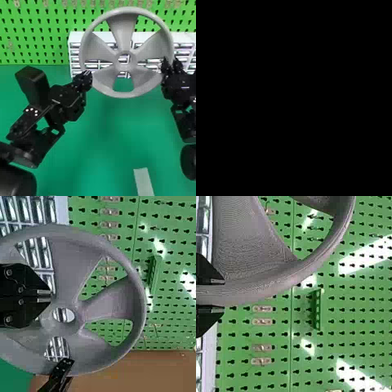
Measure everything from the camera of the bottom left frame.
Q1. The gray wheel at x=70, y=265 — depth?
A1. It's 0.278 meters away.

Q2. In terms of distance to the camera, which is greater: the spot at x=121, y=206 or the spot at x=120, y=349?
A2. The spot at x=121, y=206 is the more distant one.

Q3. Compare the depth of the spot at x=74, y=247 and the spot at x=115, y=228; which is closer to the camera?
A3. It looks like the spot at x=74, y=247 is nearer.

Q4. Distance of the spot at x=41, y=379 from the lens?
A4. About 1.039 meters.

